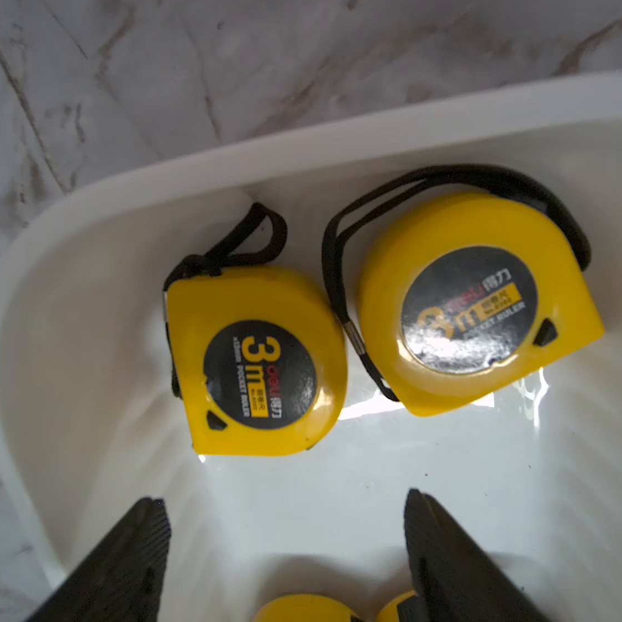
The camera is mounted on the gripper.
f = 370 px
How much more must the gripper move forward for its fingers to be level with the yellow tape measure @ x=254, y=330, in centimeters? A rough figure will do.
3 centimeters.

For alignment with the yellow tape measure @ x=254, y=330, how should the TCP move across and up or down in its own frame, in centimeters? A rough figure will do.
Left by 1 centimeter and up by 3 centimeters.

